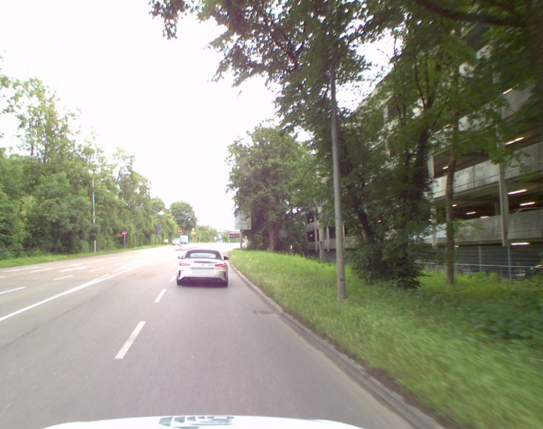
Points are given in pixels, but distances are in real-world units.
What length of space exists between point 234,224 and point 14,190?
24.5 metres

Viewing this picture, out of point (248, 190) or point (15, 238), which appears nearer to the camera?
point (15, 238)

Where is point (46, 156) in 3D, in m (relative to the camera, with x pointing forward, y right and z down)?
(42.87, -22.18, -5.68)

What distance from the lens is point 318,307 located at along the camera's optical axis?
30.1 ft

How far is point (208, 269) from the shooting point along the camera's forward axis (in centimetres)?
1563

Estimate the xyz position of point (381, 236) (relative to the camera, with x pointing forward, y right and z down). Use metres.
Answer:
(16.45, 3.52, 0.77)

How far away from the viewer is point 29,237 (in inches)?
1351

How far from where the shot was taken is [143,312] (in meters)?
9.87

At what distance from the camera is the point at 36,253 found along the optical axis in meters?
34.6

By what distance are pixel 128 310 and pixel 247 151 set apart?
1568 inches

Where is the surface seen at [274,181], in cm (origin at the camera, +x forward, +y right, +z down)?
(4460, -9, -303)

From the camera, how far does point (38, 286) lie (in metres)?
14.6

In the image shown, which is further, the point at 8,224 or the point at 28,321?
the point at 8,224

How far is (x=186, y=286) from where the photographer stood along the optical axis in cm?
1615

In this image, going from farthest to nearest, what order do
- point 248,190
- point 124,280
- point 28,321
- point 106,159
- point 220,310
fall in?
point 106,159 → point 248,190 → point 124,280 → point 220,310 → point 28,321

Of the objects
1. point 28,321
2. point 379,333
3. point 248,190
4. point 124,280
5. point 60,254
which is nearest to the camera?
point 379,333

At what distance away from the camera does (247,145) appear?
47125mm

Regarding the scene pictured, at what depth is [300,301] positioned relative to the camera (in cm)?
1019

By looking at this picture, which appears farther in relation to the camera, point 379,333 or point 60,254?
point 60,254

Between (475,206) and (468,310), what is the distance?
32045 mm

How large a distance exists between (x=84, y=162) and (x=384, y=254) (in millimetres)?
41768

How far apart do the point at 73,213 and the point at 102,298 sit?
1205 inches

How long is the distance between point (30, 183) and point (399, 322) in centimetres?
4208
